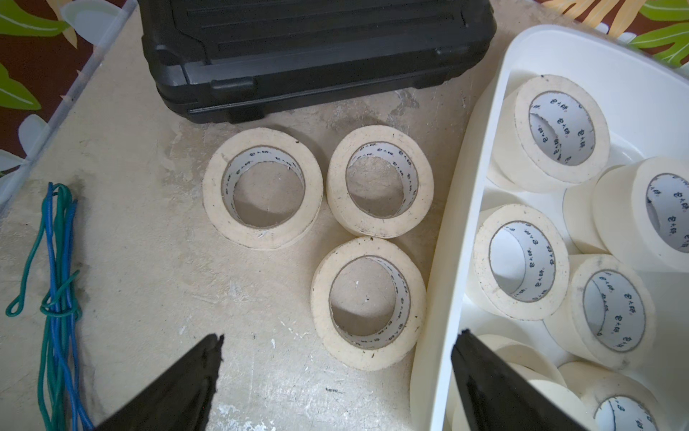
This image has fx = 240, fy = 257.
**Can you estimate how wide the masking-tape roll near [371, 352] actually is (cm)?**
11.2 cm

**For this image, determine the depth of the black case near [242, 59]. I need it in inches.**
8.5 in

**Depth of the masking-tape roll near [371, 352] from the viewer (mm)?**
222 mm

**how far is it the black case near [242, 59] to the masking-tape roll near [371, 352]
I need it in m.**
0.275 m

